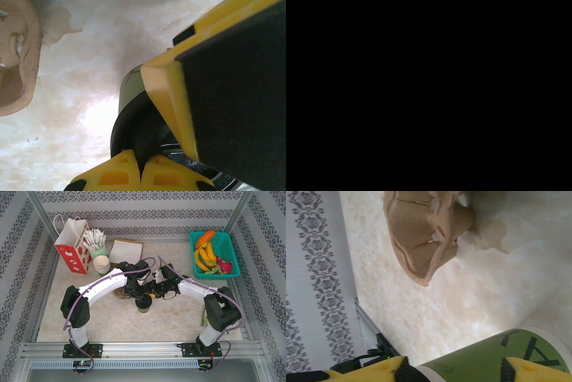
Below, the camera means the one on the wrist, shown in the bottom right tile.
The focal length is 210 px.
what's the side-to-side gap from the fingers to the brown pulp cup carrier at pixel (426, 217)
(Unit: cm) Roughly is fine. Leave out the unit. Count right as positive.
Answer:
-3
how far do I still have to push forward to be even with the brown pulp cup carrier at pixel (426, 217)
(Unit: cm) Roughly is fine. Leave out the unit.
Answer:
18
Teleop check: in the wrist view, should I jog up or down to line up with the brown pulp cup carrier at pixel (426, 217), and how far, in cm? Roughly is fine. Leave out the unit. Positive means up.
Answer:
4
